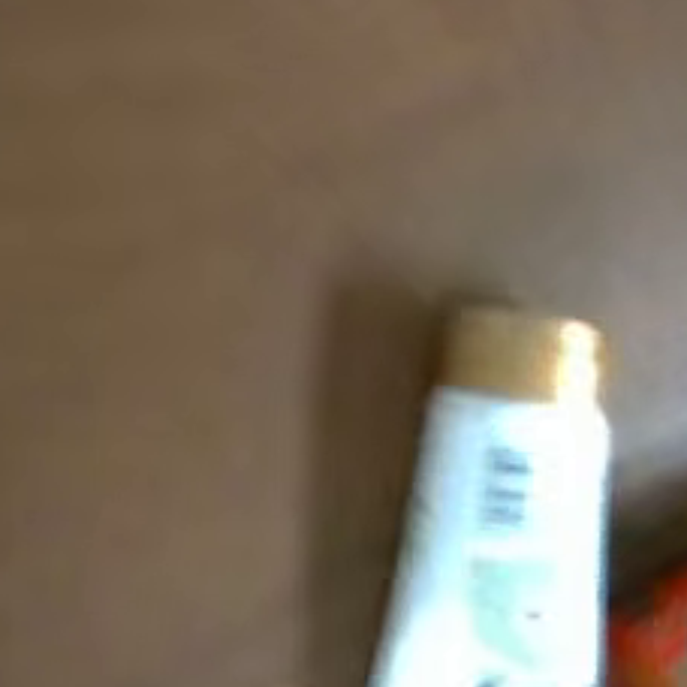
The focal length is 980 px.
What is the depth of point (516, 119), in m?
0.34
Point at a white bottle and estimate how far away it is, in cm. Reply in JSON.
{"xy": [483, 685], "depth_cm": 29.2}
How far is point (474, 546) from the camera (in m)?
0.29
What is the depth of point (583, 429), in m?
0.29
